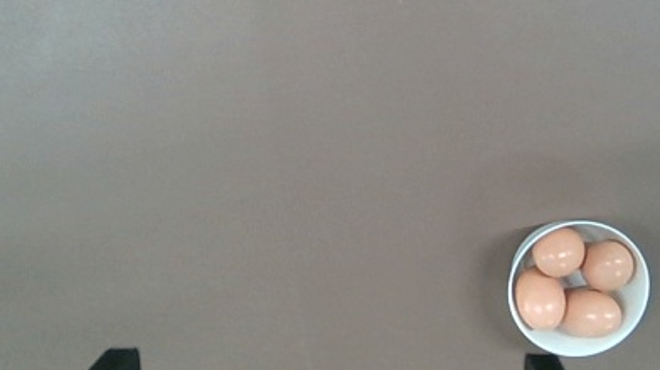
Q1. To centre the bowl @ x=633, y=296 in a zoomed-in view, which direction should the view window pan, left or right?
A1. right

Q2. If this photo were rotated 180 degrees, would the egg @ x=539, y=295 end up left of centre?
A2. yes

